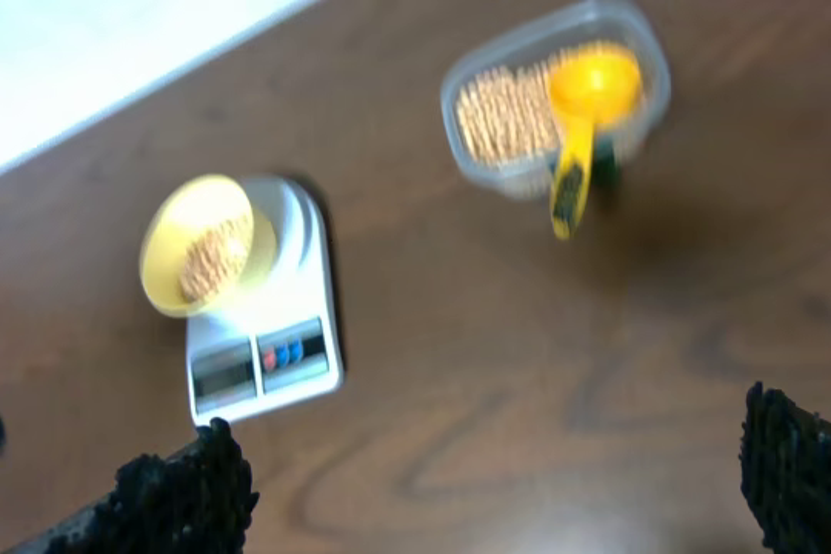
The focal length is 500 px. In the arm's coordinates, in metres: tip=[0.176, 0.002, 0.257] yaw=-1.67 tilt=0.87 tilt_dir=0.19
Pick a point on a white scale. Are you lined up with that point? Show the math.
White scale: pixel (262, 347)
Spot straight below the gripper: (605, 477)
Gap right in the picture ≈ -0.280 m
Gap up in the picture ≈ 0.105 m
Picture right, in the arm's axes = (cos(yaw), sin(yaw)) = (cos(-1.67), sin(-1.67)) = (-0.099, -0.995)
Picture up, in the arm's axes = (-sin(yaw), cos(yaw)) = (0.995, -0.099)
Move = gap right * picture right + gap up * picture up = -0.280 * (-0.099, -0.995) + 0.105 * (0.995, -0.099) = (0.132, 0.268) m
Goal = tip + move = (0.176, 0.002) + (0.132, 0.268) = (0.308, 0.270) m
Length of the move = sqrt(0.132^2 + 0.268^2) = 0.299 m
Lined up (within 0.02 m)? 0.299 >= 0.02, so no
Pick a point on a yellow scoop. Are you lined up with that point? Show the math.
Yellow scoop: pixel (594, 83)
Spot straight below the gripper: (605, 477)
Gap right in the picture ≈ 0.023 m (as if seen from straight overhead; perspective puts the point's pixel left of the landing spot)
Gap up in the picture ≈ 0.263 m
Picture right, in the arm's axes = (cos(yaw), sin(yaw)) = (cos(-1.67), sin(-1.67)) = (-0.099, -0.995)
Picture up, in the arm's axes = (-sin(yaw), cos(yaw)) = (0.995, -0.099)
Move = gap right * picture right + gap up * picture up = 0.023 * (-0.099, -0.995) + 0.263 * (0.995, -0.099) = (0.259, -0.049) m
Goal = tip + move = (0.176, 0.002) + (0.259, -0.049) = (0.435, -0.047) m
Length of the move = sqrt(0.259^2 + (-0.049)^2) = 0.264 m
Lined up (within 0.02 m)? 0.264 >= 0.02, so no
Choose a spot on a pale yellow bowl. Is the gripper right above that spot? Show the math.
Pale yellow bowl: pixel (208, 200)
Spot straight below the gripper: (605, 477)
Gap right in the picture ≈ -0.318 m
Gap up in the picture ≈ 0.228 m
Picture right, in the arm's axes = (cos(yaw), sin(yaw)) = (cos(-1.67), sin(-1.67)) = (-0.099, -0.995)
Picture up, in the arm's axes = (-sin(yaw), cos(yaw)) = (0.995, -0.099)
Move = gap right * picture right + gap up * picture up = -0.318 * (-0.099, -0.995) + 0.228 * (0.995, -0.099) = (0.258, 0.294) m
Goal = tip + move = (0.176, 0.002) + (0.258, 0.294) = (0.434, 0.296) m
Length of the move = sqrt(0.258^2 + 0.294^2) = 0.391 m
Lined up (within 0.02 m)? 0.391 >= 0.02, so no
